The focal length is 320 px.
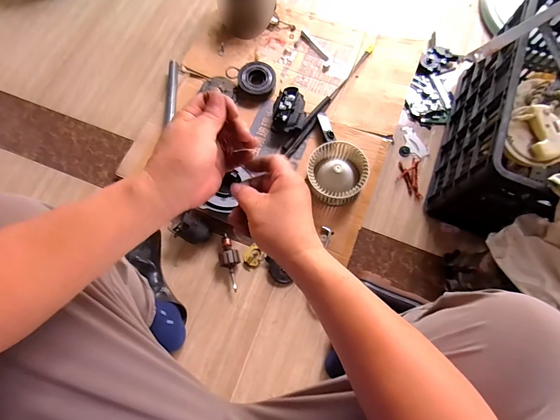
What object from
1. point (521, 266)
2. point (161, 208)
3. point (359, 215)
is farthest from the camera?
point (359, 215)

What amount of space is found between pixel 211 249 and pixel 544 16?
806mm

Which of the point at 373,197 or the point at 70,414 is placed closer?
the point at 70,414

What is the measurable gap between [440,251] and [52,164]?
41.36 inches

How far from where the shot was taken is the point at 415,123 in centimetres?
89.2

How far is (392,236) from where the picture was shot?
31.68 inches

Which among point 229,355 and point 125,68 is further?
point 125,68

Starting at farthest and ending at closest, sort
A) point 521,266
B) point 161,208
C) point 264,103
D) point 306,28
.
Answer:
point 306,28 → point 264,103 → point 521,266 → point 161,208

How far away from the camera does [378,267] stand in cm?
77.0

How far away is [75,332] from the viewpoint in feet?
1.060

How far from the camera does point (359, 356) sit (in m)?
0.268

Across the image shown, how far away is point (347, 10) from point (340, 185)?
2.106 feet

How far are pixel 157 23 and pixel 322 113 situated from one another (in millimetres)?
612

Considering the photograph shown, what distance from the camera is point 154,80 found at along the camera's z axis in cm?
94.2

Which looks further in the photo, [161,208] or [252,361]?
[252,361]

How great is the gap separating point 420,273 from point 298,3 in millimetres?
903

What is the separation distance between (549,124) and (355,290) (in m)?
0.572

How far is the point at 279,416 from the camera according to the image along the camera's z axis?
361mm

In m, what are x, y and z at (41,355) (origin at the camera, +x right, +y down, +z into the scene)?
(-0.232, 0.141, 0.306)

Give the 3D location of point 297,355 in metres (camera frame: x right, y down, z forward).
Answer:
(0.040, 0.333, 0.724)

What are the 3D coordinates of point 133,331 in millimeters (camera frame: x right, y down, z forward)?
(-166, 138, 357)

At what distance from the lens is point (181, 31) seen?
986 millimetres

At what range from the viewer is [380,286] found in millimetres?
700
